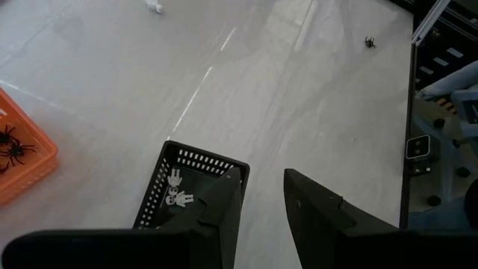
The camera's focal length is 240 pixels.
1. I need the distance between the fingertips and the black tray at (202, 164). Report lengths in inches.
The gap is 9.0 inches.
